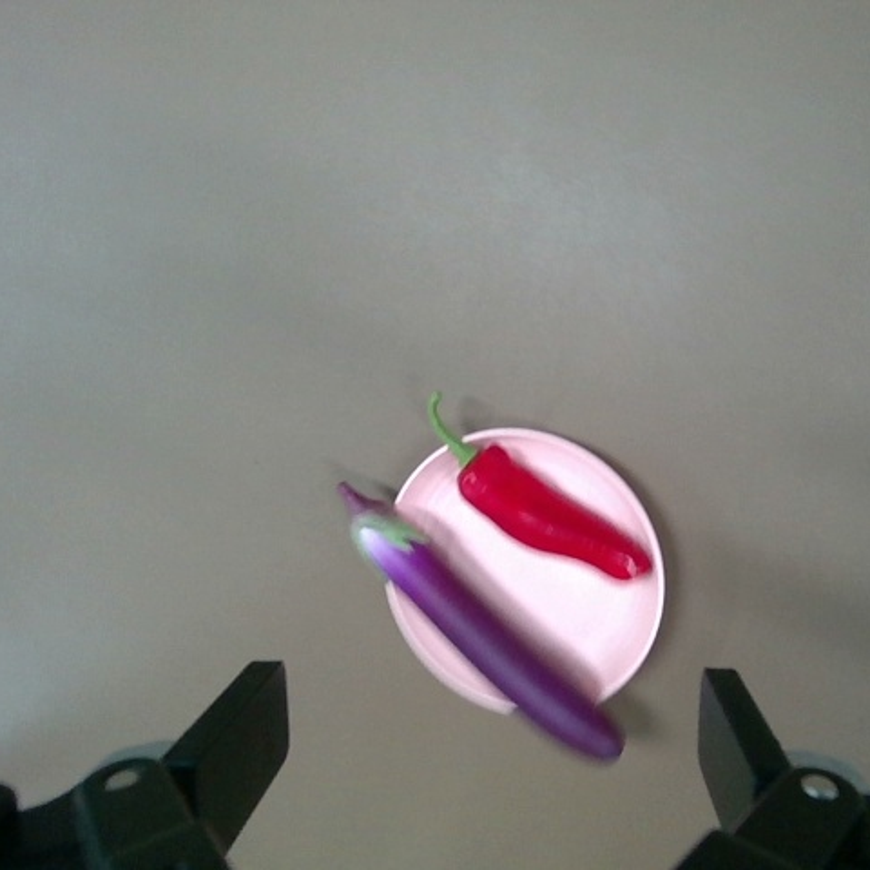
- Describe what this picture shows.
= A red chili pepper and a long purple eggplant rest on a pink plate on a plain grayish surface, with black gripper jaws at the bottom corners.
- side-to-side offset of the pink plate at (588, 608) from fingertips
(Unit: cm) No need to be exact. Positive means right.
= 4
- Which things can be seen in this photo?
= A red chili pepper, a purple eggplant, a pink plate and two black gripper jaws are in view on a grayish surface.
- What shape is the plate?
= Round
